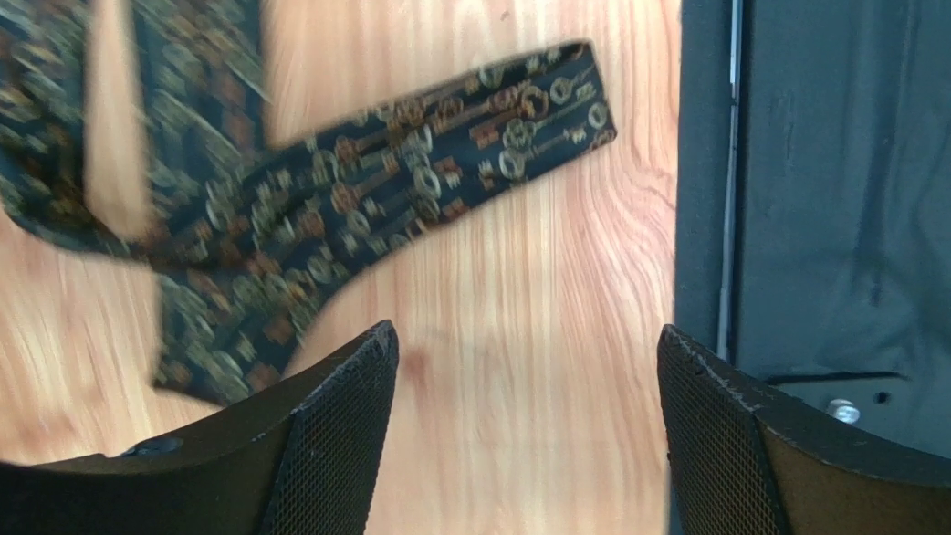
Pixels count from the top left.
Ignoring sideways offset, the fabric at pixel (280, 218) is ahead of the fingertips along the approach axis by four inches.
In the photo, the fabric at pixel (280, 218) is found to the left of the gripper.
